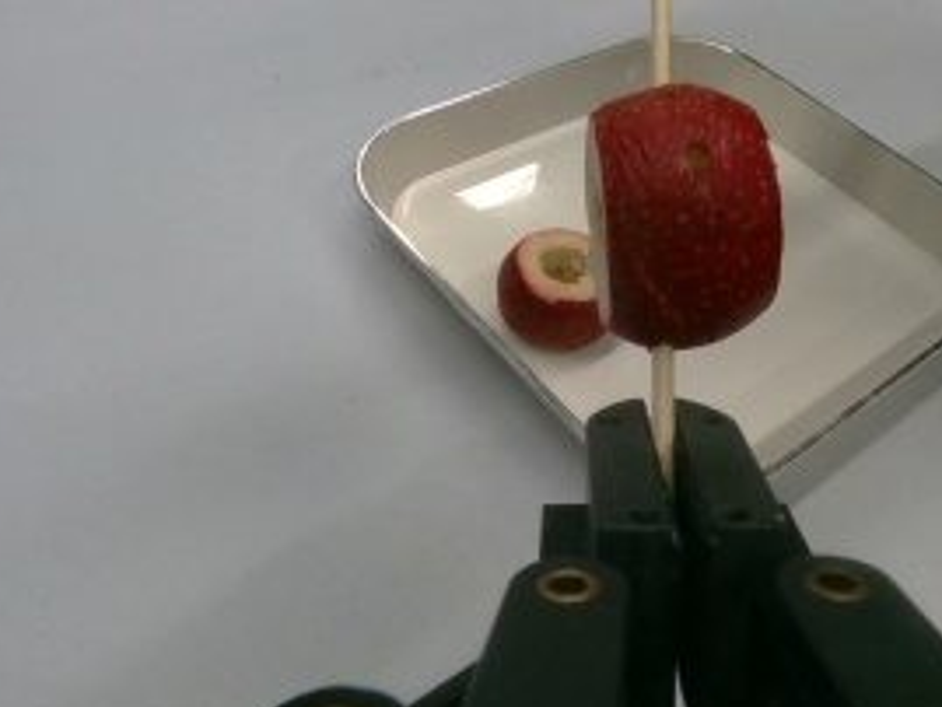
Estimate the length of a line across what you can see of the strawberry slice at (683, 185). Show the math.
True size ≈ 2.7 cm
Edge pixels: (677, 84), (693, 343)
Size in pixels = √((693 − 677)² + (343 − 84)²) = 259 px
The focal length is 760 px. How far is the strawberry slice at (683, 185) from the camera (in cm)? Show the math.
Distance = focal length × true size ÷ size in pixels = 760 × 2.7 ÷ 259 = 7.9 cm
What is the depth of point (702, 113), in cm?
7.8
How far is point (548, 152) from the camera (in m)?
0.248
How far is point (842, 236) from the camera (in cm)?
23.9
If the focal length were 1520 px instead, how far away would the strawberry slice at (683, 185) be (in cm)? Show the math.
Distance = focal length × true size ÷ size in pixels = 1520 × 2.7 ÷ 259 = 15.8 cm
